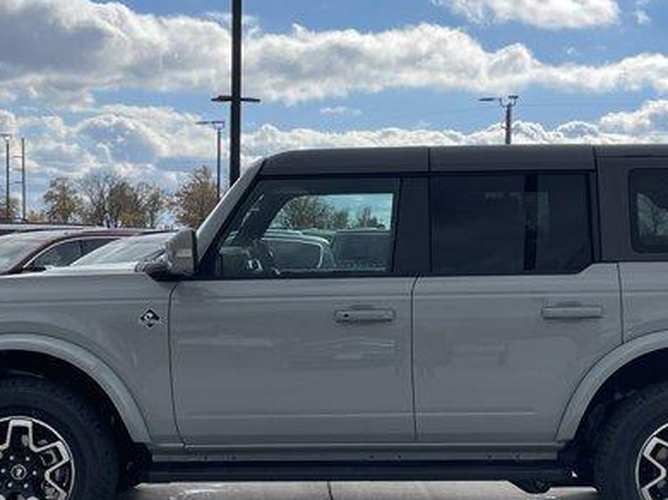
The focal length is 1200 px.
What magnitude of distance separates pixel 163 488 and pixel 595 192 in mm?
3500

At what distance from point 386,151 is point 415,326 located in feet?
2.88

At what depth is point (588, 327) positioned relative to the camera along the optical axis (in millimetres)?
5484

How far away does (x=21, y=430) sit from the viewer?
5.66 m

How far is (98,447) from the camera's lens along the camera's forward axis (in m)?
5.61

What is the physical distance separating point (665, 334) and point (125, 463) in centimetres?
272

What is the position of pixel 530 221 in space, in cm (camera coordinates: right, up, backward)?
(93, 13, -564)

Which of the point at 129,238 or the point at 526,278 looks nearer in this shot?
the point at 526,278

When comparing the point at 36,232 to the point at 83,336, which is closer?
the point at 83,336

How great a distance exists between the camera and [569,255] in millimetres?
5590

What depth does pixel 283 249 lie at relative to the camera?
18.7 feet

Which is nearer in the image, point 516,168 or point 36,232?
point 516,168

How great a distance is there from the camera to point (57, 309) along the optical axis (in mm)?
5640

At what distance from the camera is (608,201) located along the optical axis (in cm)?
561

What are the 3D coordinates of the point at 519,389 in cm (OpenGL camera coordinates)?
(86, -64, -550)

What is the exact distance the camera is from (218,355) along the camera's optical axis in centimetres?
557

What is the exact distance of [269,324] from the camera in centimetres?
555

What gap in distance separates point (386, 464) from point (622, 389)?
1200 mm

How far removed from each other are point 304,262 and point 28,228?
13106 mm

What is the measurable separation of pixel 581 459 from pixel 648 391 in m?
0.52

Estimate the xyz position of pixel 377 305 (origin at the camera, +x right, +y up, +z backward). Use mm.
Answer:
(202, -257, -5526)
